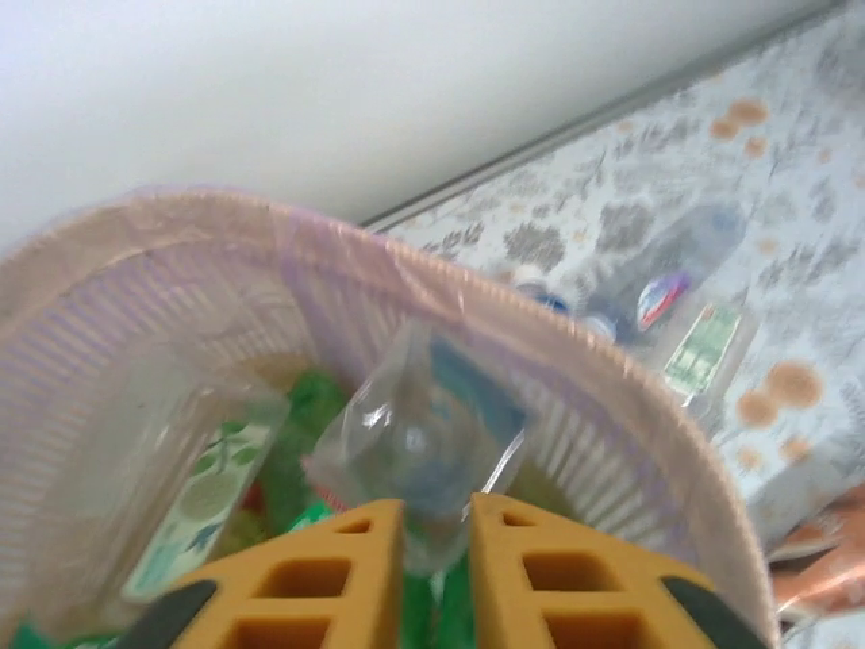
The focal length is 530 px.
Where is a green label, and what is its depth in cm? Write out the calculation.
Location: (692, 368)
Edges: (685, 337), (720, 360)
Size in the image = sqrt((720 - 685)**2 + (360 - 337)**2) = 42 px
True size ~ 2.9 cm
Depth = focal length * true size / size in the image = 530 * 2.9 / 42 = 36.6 cm
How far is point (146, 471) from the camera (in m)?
0.21
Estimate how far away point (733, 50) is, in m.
0.67
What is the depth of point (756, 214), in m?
0.52
